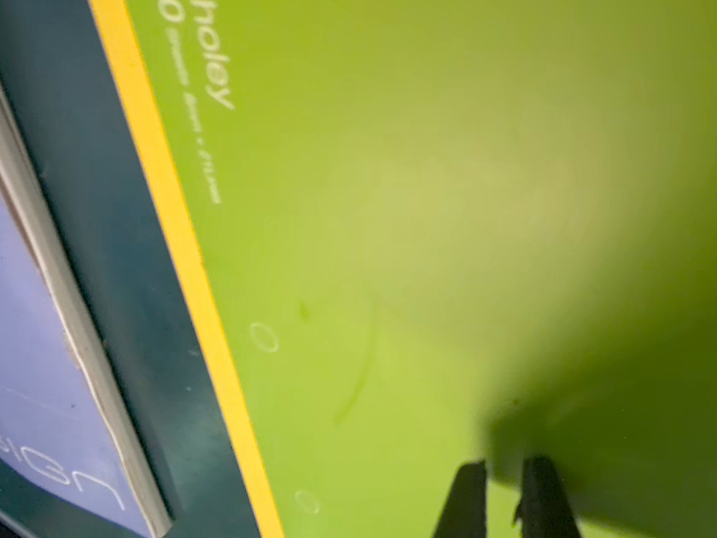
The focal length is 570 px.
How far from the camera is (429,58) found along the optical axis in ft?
0.224

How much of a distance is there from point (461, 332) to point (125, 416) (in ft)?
0.455

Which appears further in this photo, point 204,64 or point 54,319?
point 54,319

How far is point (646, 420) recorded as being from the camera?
3.07 inches

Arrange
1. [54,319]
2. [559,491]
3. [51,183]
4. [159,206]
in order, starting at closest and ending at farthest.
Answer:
[559,491] < [159,206] < [51,183] < [54,319]

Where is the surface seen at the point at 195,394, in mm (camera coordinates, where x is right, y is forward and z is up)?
(-39, 167, -29)

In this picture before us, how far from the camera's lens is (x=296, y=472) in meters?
0.146

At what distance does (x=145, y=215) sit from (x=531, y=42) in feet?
0.323

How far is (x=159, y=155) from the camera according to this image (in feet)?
0.367

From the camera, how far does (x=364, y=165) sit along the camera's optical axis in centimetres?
8.4

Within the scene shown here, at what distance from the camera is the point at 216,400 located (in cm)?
16.2

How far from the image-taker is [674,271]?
0.209ft

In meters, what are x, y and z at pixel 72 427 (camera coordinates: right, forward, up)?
(-0.086, 0.213, -0.044)

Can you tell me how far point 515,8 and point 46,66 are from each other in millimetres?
103

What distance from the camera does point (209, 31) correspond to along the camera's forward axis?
0.087m

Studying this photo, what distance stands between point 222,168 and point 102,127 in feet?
0.123

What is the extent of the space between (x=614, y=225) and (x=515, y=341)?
0.025m

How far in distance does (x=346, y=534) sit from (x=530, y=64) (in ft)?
0.390

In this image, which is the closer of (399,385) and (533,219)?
(533,219)

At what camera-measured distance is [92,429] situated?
0.666ft

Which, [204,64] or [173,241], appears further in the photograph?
[173,241]

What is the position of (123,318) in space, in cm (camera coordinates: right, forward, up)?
(-5.7, 16.7, -1.0)

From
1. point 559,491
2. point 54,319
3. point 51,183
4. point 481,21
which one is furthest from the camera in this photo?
point 54,319
